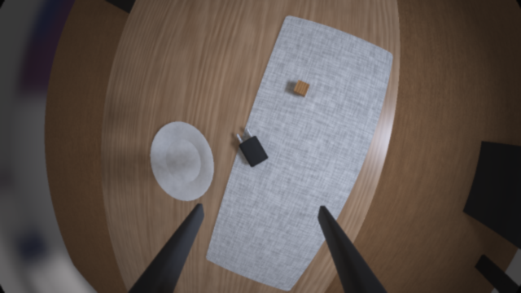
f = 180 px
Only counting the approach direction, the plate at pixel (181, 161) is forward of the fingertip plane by 0.215 m.
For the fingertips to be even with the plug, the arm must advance 0.173 m.
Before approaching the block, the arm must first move 0.059 m right and 0.078 m up.
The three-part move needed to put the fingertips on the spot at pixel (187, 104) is 0.143 m left, 0.052 m up and 0.239 m forward.
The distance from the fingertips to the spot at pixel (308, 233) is 0.239 m.
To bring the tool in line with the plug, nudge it left.
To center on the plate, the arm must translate left.
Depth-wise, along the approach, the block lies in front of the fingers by 0.184 m.
